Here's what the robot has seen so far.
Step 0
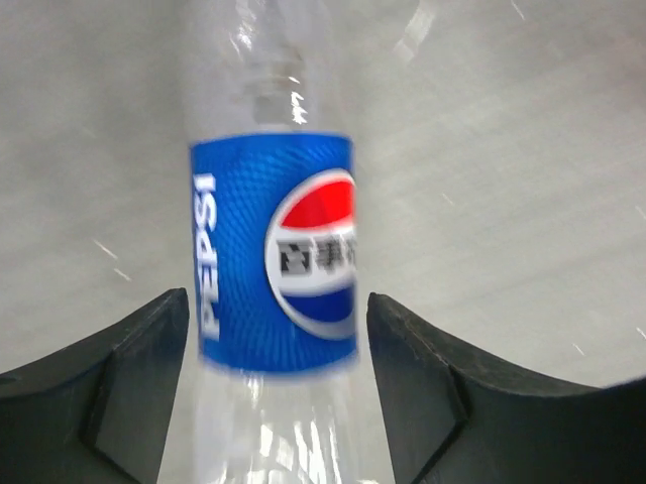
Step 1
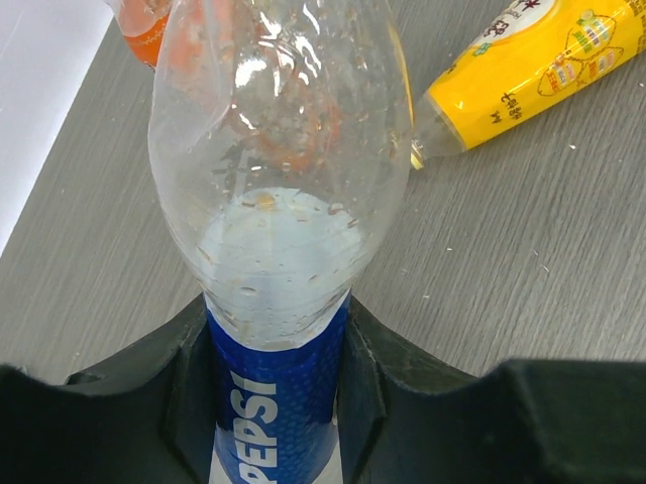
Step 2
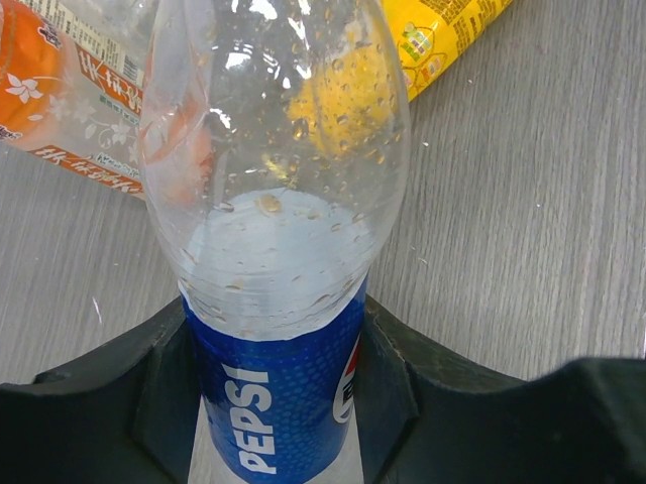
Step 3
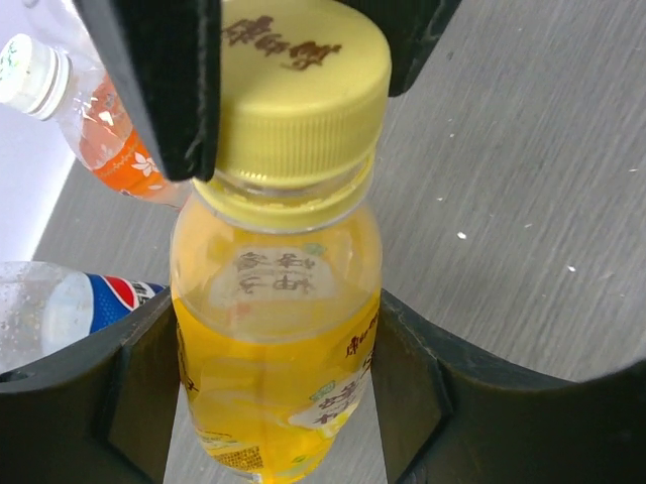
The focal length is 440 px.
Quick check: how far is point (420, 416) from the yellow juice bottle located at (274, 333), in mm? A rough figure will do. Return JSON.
{"estimate_mm": 34}
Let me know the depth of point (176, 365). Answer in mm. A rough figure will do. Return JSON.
{"estimate_mm": 126}
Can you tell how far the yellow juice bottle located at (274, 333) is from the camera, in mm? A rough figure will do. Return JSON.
{"estimate_mm": 92}
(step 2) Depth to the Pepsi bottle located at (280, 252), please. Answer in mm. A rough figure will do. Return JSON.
{"estimate_mm": 80}
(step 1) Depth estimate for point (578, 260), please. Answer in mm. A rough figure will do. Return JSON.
{"estimate_mm": 262}
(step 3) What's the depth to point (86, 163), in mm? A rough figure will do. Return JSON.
{"estimate_mm": 202}
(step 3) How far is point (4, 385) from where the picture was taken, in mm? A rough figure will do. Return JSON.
{"estimate_mm": 58}
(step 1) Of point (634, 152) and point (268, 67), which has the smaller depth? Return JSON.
{"estimate": "point (268, 67)"}
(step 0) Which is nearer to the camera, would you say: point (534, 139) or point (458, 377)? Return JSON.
{"estimate": "point (458, 377)"}
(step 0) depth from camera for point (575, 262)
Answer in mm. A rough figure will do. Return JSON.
{"estimate_mm": 242}
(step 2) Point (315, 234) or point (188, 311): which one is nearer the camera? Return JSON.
{"estimate": "point (315, 234)"}
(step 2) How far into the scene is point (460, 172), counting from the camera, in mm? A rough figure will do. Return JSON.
{"estimate_mm": 284}
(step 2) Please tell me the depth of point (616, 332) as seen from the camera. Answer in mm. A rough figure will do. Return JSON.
{"estimate_mm": 244}
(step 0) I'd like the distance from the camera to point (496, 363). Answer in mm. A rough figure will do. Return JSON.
{"estimate_mm": 87}
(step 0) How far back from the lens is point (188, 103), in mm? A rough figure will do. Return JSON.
{"estimate_mm": 197}
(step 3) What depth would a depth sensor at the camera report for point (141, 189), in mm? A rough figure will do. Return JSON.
{"estimate_mm": 212}
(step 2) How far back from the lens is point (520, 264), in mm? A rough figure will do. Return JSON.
{"estimate_mm": 264}
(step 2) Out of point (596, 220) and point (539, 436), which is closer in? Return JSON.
{"estimate": "point (539, 436)"}
